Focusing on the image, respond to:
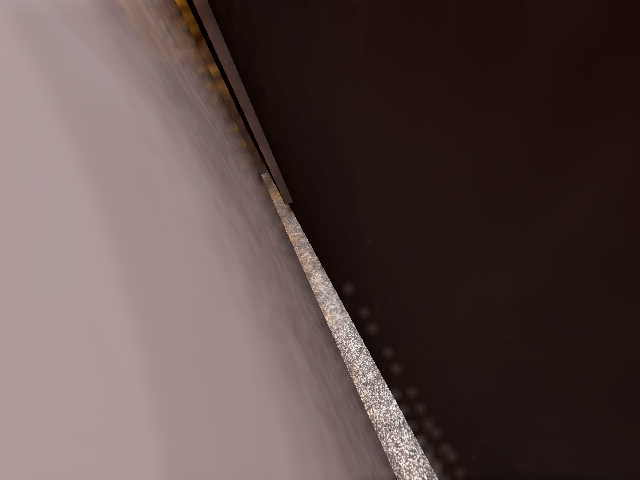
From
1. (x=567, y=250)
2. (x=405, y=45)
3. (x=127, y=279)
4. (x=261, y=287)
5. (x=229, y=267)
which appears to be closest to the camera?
(x=127, y=279)

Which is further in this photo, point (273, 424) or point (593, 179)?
point (273, 424)

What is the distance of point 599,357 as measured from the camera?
0.295 ft

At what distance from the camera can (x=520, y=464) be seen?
0.624ft

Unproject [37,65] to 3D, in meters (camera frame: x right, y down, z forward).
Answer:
(-0.079, -0.049, 0.065)

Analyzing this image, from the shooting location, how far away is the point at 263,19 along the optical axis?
0.30 m

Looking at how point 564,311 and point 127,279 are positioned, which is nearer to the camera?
point 127,279

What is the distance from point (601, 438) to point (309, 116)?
35.3 cm

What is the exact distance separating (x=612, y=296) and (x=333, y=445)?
0.20 m

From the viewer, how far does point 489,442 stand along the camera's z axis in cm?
23.1

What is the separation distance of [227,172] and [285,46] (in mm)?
165

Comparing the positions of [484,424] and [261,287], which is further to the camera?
[484,424]

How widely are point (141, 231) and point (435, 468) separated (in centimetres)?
108.1

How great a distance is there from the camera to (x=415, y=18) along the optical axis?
9.9 centimetres

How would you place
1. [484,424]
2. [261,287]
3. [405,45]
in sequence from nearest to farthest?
[405,45], [261,287], [484,424]

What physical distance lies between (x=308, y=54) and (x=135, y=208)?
0.732ft

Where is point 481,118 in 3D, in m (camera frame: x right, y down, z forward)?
(0.064, -0.048, 0.091)

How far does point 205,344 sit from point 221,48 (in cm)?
123.2

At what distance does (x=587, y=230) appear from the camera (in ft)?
0.25

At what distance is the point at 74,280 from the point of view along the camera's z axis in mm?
47

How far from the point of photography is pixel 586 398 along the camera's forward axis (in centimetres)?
10.4

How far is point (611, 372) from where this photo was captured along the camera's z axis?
88 mm

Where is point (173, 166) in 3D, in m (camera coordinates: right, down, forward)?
(-0.082, -0.041, 0.130)
